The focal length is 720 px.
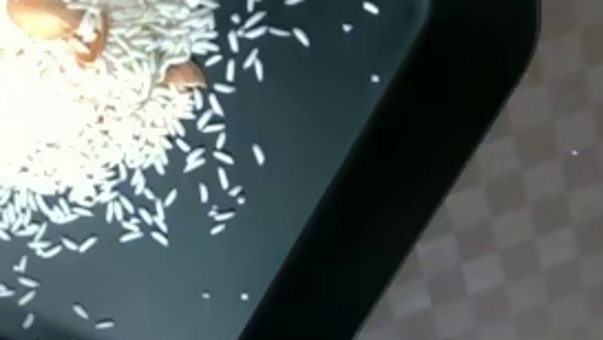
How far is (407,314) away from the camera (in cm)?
24.3

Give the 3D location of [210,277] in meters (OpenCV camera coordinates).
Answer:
(-0.029, 0.033, 0.221)

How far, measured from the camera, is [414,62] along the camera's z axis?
0.211 meters

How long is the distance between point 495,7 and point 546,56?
0.149ft

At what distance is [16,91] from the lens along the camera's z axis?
0.594 feet

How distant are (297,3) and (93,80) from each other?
0.197 ft

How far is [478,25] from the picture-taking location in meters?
0.193

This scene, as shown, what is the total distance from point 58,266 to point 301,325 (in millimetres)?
74

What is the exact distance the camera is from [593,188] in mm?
243

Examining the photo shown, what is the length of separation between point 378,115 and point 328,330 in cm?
6.3

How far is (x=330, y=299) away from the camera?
0.208 meters

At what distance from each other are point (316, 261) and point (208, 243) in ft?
0.107

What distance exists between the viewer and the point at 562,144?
0.235 m

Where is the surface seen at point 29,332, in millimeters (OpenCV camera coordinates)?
(-84, 50, 214)

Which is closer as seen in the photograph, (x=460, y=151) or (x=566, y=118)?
(x=460, y=151)

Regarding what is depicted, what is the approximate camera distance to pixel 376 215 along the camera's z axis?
0.673ft

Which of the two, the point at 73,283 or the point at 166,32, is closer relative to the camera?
the point at 166,32

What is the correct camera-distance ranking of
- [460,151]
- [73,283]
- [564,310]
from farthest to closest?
1. [564,310]
2. [73,283]
3. [460,151]

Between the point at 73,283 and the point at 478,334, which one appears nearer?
the point at 73,283

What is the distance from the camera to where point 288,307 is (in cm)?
22.3

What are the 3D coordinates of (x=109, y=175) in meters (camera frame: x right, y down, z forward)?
(-0.056, 0.002, 0.202)

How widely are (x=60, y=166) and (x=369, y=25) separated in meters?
0.096

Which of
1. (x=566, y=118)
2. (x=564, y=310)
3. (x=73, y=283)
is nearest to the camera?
(x=73, y=283)
